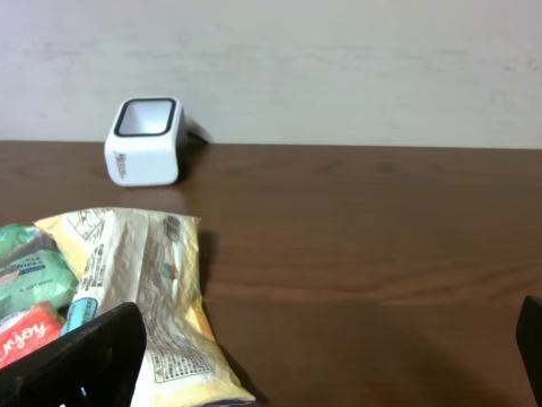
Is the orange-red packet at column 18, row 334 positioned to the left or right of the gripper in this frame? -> left
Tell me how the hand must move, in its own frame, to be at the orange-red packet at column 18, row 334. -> left: 19.8 centimetres, down: 10.3 centimetres, forward: 10.4 centimetres
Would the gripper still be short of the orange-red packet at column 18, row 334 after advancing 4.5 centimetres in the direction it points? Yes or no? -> yes
